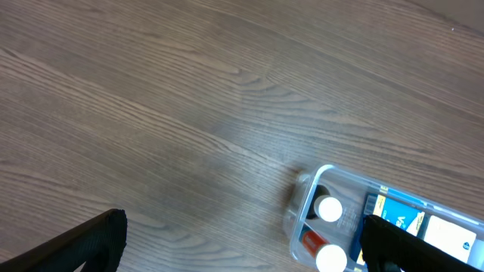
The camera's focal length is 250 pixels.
gripper to the container at (367, 196): go left or go right?
Right.
Which direction, left or right, aligns the end effector with the white ribbed cap at (331, 260)?
Right.
Up or down relative to the camera picture to get the arm pointing at the white ribbed cap at (331, 260)?
Down.
